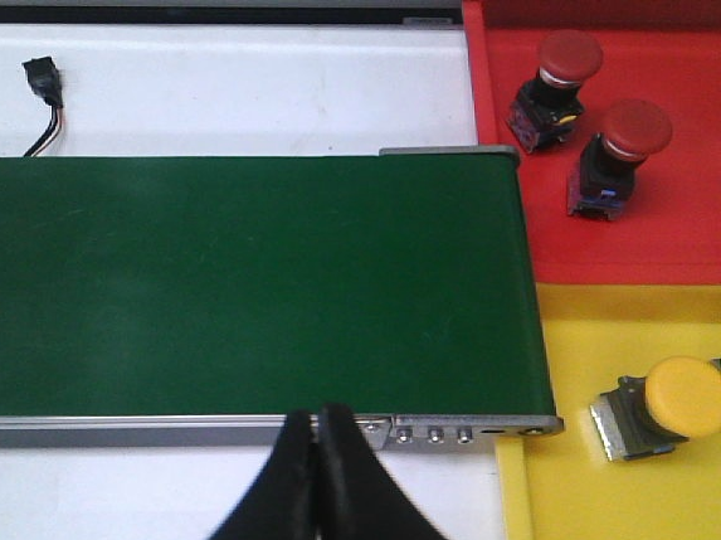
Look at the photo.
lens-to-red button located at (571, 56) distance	14.6in.
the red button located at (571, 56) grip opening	1.4in.
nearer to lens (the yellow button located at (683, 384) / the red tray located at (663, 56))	The yellow button.
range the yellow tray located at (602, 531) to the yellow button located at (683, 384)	3.8in.
